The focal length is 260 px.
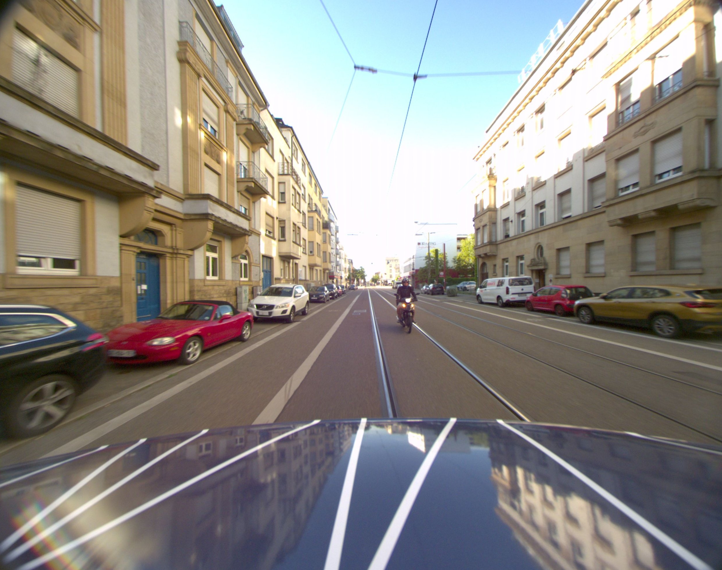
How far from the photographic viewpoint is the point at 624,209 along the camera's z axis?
39.3ft

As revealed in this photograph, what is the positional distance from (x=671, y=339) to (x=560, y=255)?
11.5 metres

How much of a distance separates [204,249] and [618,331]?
648 inches

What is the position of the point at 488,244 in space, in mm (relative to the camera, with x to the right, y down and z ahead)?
(12365, -3887, 25468)

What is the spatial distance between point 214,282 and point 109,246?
507cm

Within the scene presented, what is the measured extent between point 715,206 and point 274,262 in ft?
75.4

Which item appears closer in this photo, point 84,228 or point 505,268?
point 84,228

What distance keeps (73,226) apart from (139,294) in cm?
320

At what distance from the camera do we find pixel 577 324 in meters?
10.8

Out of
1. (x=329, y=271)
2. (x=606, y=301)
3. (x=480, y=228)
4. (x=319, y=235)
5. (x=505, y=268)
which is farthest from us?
(x=329, y=271)

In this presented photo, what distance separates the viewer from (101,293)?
7238 millimetres

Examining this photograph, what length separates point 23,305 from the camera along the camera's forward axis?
5.59 metres

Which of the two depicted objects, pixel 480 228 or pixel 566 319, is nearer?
pixel 566 319

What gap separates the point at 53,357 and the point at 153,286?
805 centimetres

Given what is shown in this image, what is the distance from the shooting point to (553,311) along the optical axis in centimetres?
1253

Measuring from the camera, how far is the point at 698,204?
9.30m

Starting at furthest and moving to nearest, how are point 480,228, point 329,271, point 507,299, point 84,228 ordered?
1. point 329,271
2. point 480,228
3. point 507,299
4. point 84,228

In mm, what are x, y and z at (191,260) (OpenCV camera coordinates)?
(-6981, -1021, 11027)

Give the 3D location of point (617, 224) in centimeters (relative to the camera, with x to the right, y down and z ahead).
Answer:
(1215, -286, 1233)

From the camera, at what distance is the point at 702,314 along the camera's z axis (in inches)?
266

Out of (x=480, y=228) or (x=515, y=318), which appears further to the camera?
(x=480, y=228)

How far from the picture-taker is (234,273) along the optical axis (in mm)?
14842

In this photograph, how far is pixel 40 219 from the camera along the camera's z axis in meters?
6.11
